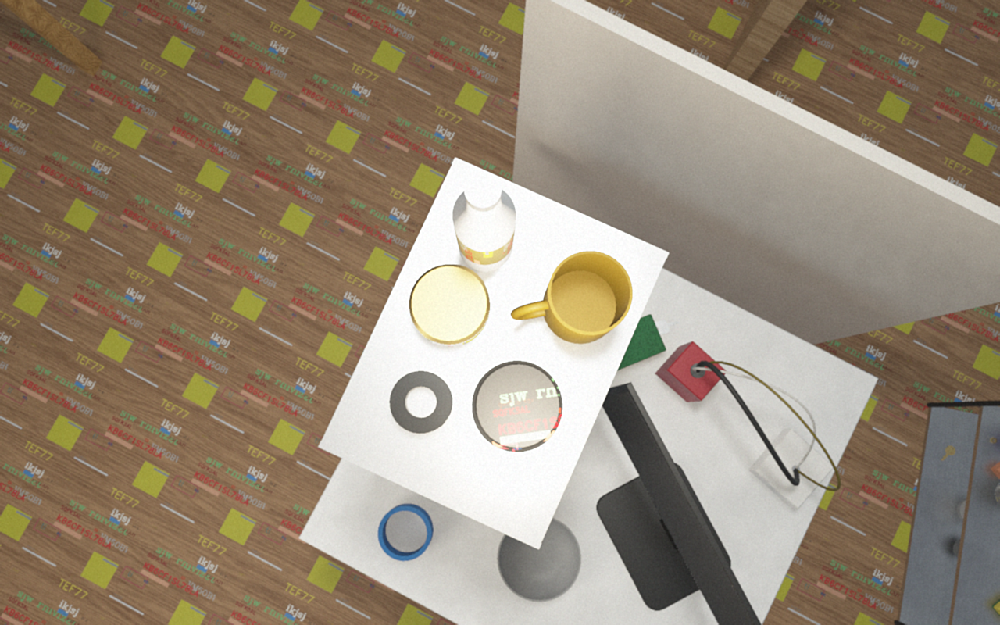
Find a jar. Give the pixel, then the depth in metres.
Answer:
(517,406), 0.834 metres

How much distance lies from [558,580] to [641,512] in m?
0.19

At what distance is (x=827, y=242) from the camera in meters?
1.45

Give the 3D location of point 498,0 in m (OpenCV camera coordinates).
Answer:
(-0.006, -0.899, 2.551)

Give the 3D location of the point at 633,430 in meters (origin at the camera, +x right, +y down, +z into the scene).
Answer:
(0.186, 0.165, 1.236)

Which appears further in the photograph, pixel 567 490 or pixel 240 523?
pixel 240 523

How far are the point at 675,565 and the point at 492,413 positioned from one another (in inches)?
33.48

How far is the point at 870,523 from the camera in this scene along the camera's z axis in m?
2.38

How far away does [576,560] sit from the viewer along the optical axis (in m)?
1.53

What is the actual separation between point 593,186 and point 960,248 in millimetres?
742

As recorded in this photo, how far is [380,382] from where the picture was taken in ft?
3.08

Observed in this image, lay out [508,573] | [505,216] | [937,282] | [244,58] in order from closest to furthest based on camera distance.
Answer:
[505,216] < [937,282] < [508,573] < [244,58]

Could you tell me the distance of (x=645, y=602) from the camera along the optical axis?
5.042 feet

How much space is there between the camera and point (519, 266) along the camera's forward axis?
0.95 meters

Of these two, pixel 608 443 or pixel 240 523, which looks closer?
pixel 608 443

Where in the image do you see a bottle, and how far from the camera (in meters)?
[484,223], 0.780 meters

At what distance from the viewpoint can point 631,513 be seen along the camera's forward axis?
5.100 feet

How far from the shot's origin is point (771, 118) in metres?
1.14

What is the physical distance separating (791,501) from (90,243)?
1.96 m
